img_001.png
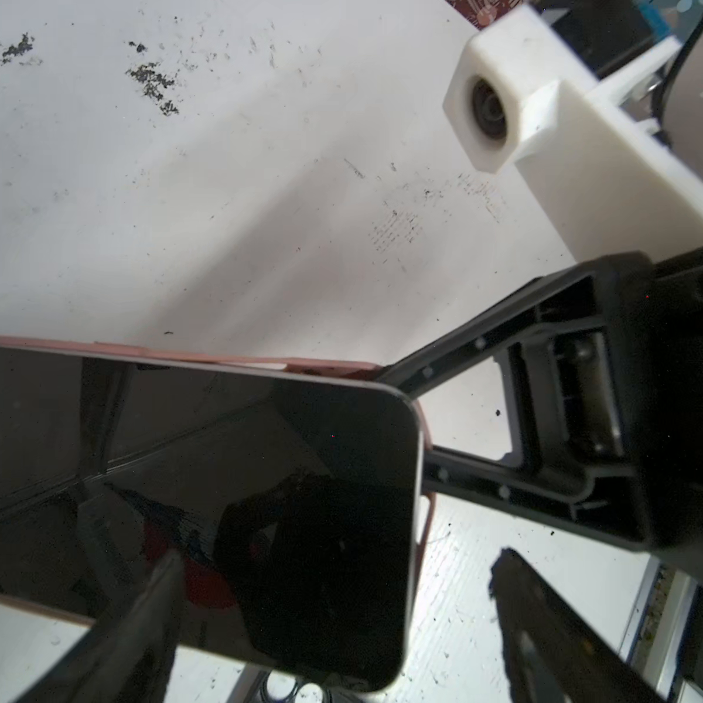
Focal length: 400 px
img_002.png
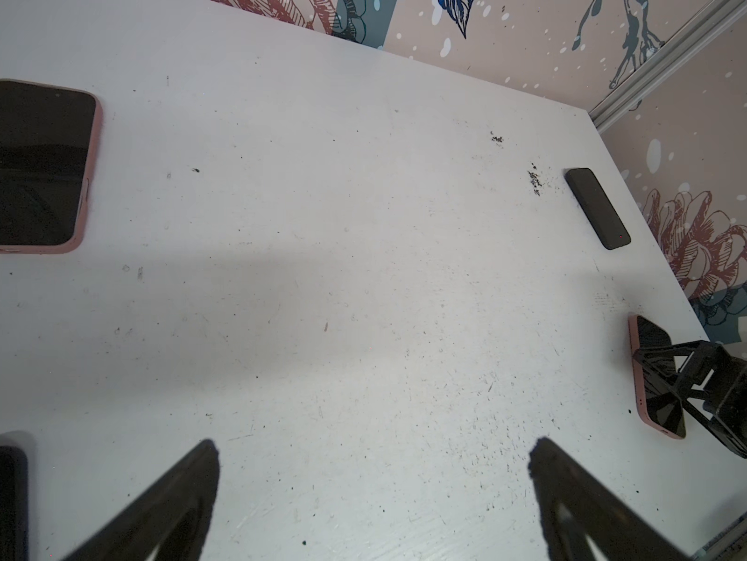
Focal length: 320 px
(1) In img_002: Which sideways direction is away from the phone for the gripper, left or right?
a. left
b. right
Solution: b
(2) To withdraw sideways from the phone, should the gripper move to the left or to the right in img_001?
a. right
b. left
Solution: a
